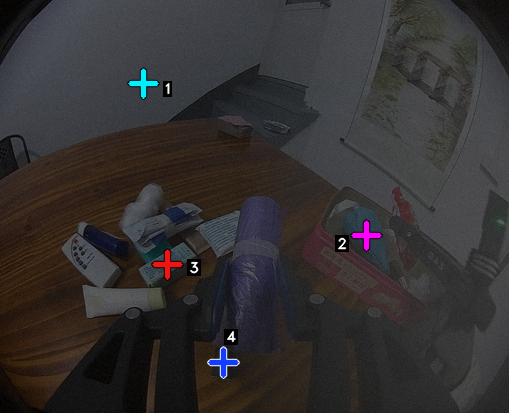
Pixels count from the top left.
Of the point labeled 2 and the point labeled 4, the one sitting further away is the point labeled 2.
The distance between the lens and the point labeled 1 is one hundred seventeen centimetres.
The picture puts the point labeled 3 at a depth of nineteen centimetres.
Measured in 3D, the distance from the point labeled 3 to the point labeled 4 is twelve centimetres.
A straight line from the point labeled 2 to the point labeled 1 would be one hundred seventy-eight centimetres long.
